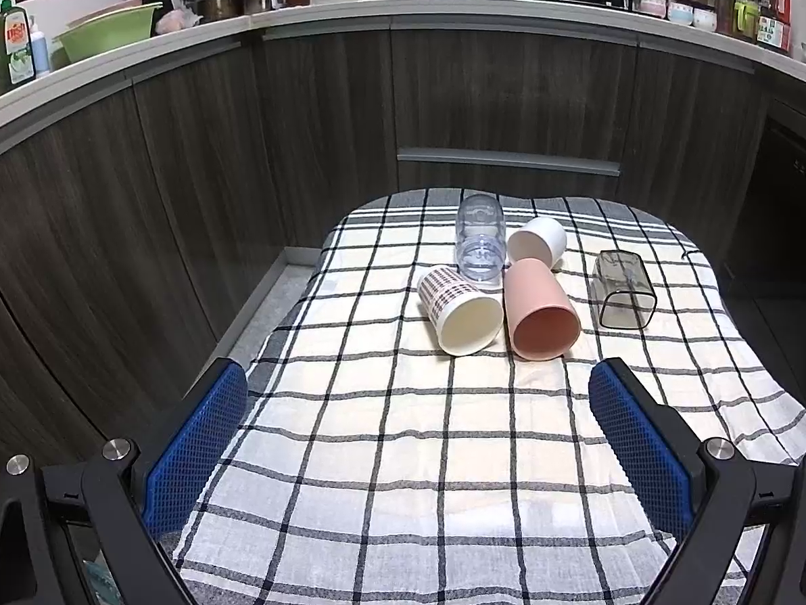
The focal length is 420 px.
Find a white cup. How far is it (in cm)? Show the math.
Position in the image: (536, 241)
Endpoints: (510, 236), (566, 246)
Size in pixels = √((566 - 510)² + (246 - 236)²) = 57 px
Real size ≈ 7.6 cm
Depth = focal length · real size / size in pixels = 420 · 7.6 / 57 = 56.0 cm
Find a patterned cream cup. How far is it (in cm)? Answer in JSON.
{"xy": [460, 309], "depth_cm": 41.0}
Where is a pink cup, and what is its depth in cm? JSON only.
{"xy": [538, 309], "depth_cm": 38.8}
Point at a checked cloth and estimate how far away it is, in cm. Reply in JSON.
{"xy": [423, 461], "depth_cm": 32.4}
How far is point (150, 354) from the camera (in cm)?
70.1
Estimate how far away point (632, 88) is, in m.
0.870
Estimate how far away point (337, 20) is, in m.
0.896
